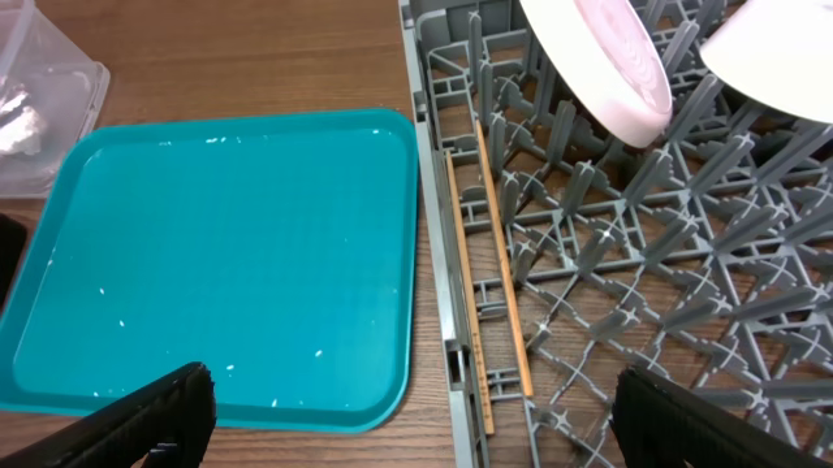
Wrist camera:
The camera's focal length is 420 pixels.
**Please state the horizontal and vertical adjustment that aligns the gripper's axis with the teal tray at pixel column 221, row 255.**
The gripper should go 19.0 cm to the left and 12.2 cm down.

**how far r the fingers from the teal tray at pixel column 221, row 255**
Around 37.1 cm, I'd say.

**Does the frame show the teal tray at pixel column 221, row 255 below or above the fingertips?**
The teal tray at pixel column 221, row 255 appears above the fingertips in the frame.

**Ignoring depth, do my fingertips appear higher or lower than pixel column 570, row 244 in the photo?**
In the photo, the fingertips appear lower than pixel column 570, row 244.

